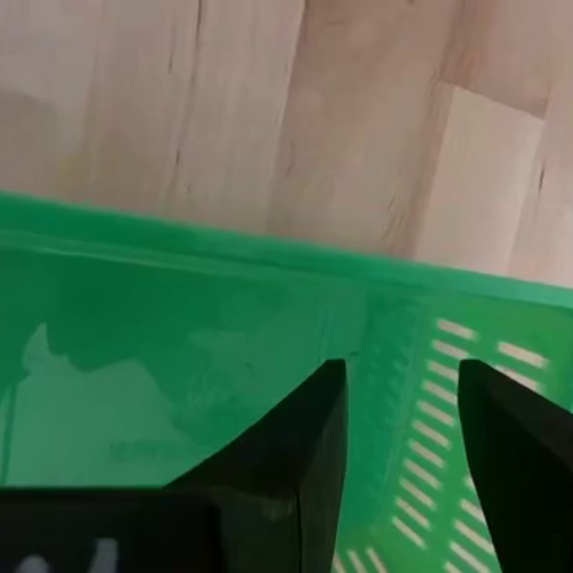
1. How far in front of the tool tip does the green basket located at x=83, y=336 sit along the gripper's axis, ignoring sideways offset?
That'd be 1.8 centimetres.
2. I need to center on the green basket. Shift left or right?
Looks like left.
